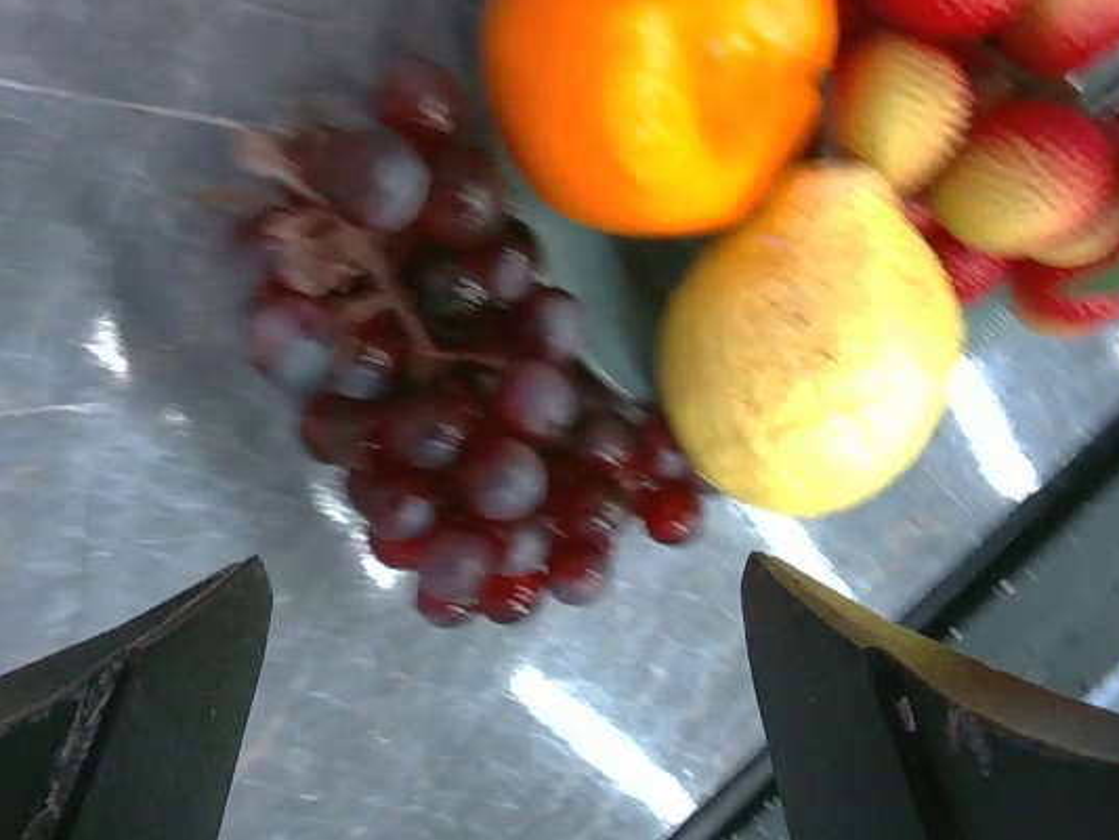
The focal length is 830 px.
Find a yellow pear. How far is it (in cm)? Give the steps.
Pixel: (811, 334)
Edge pixels: (696, 466), (925, 244)
Apparent size = √((925 − 696)² + (466 − 244)²) = 319 px
Actual size ≈ 7.5 cm
Depth = focal length × actual size / apparent size = 830 × 7.5 / 319 = 19.5 cm
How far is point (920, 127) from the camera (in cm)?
19.1
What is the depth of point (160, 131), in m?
0.20
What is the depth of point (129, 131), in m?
0.20
